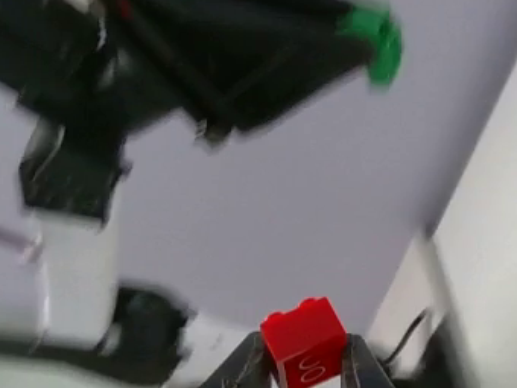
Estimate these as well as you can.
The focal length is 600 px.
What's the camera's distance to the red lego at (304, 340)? Depth: 123 mm.
